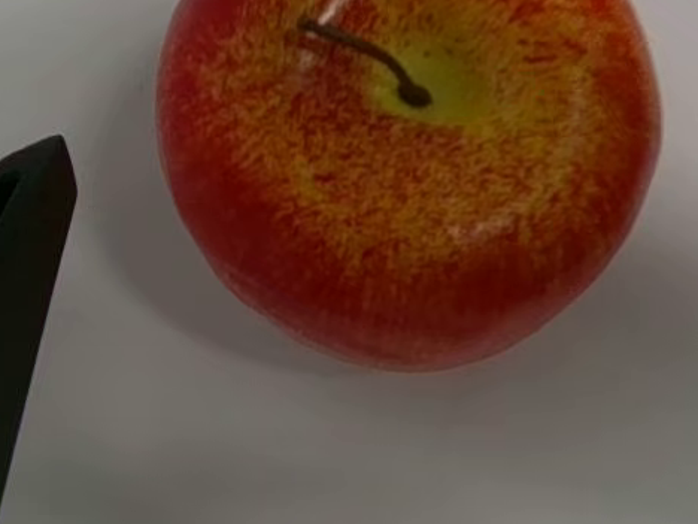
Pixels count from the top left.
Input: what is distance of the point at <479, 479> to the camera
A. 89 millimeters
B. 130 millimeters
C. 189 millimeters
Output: C. 189 millimeters
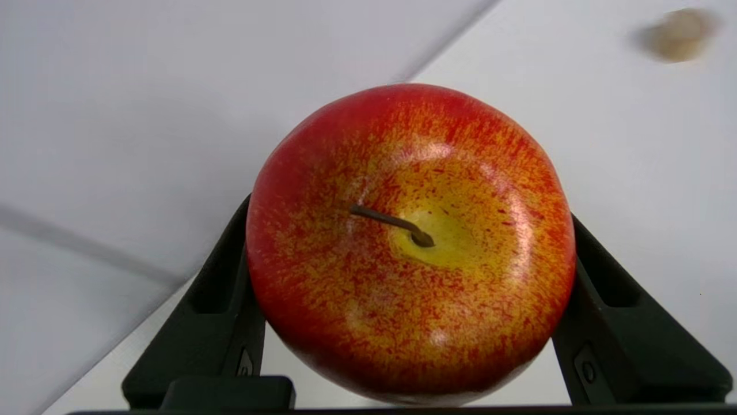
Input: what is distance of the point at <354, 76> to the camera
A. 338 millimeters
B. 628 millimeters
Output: A. 338 millimeters
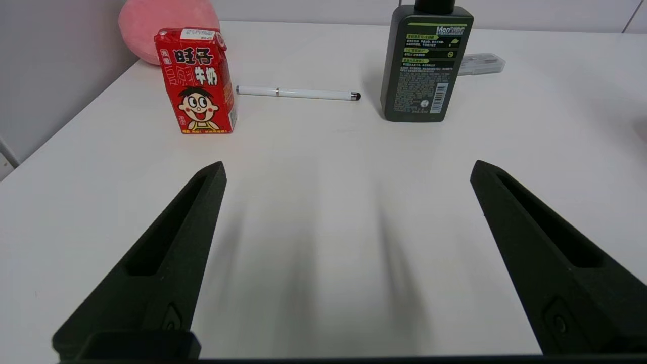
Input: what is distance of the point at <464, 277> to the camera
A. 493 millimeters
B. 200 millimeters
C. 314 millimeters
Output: B. 200 millimeters
